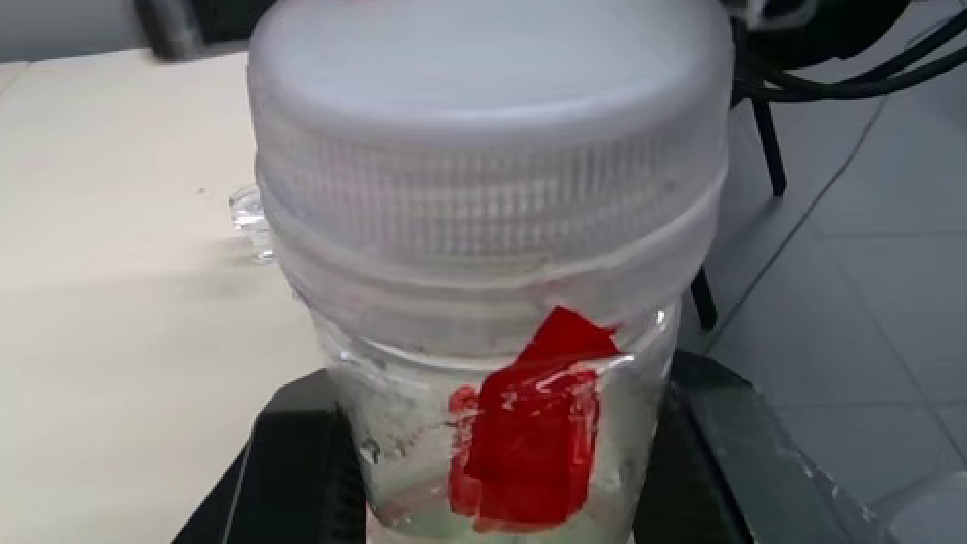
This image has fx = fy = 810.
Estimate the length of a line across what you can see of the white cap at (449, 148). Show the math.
Real size ≈ 3.5 cm
Endpoints: (258, 148), (724, 148)
Size in pixels = 724 - 258 = 466 px
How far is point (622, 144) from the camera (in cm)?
5.4
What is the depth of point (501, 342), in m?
0.060
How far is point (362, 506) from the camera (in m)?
0.081
